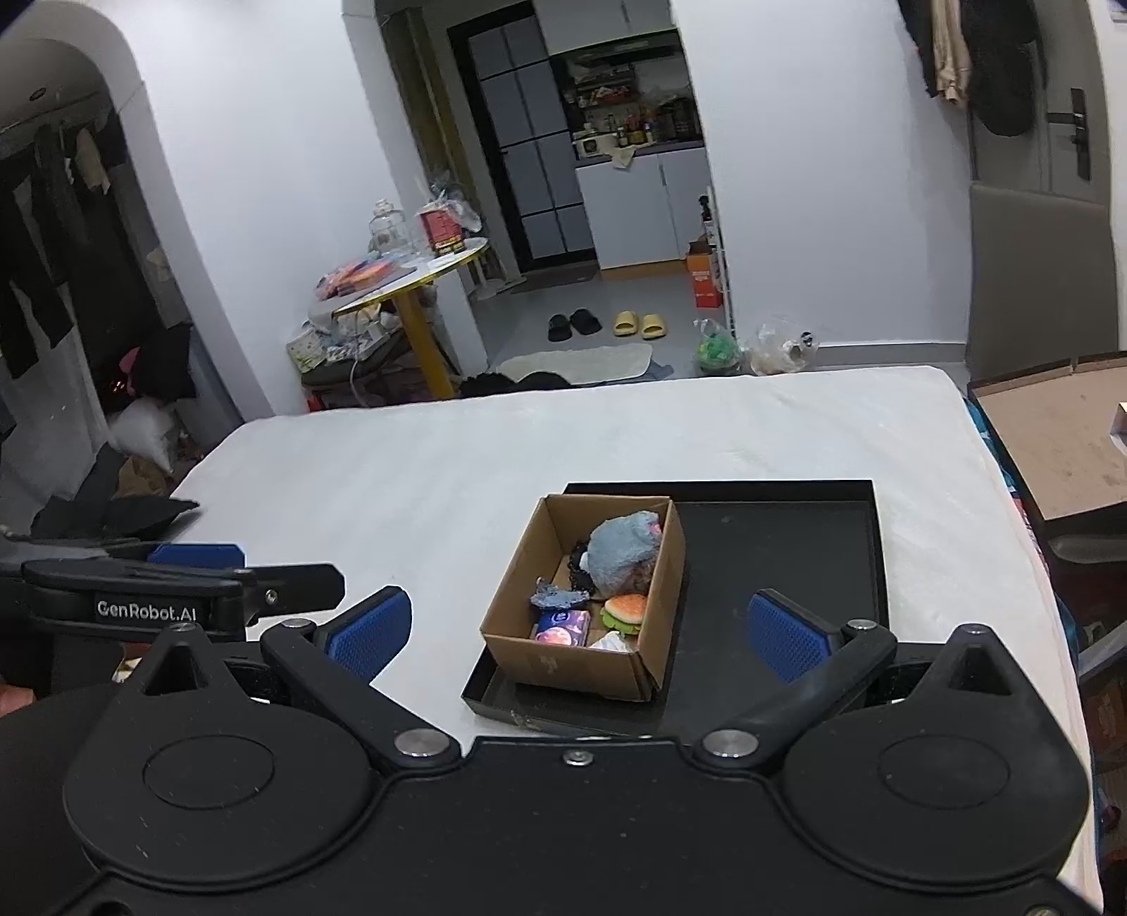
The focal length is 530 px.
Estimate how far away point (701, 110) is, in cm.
120.7
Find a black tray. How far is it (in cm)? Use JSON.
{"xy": [800, 539], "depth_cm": 51.7}
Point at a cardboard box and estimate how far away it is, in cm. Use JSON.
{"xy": [561, 523], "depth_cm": 55.6}
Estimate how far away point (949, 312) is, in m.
1.330
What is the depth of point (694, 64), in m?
1.118
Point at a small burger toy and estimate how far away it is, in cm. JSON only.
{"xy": [624, 611], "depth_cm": 46.3}
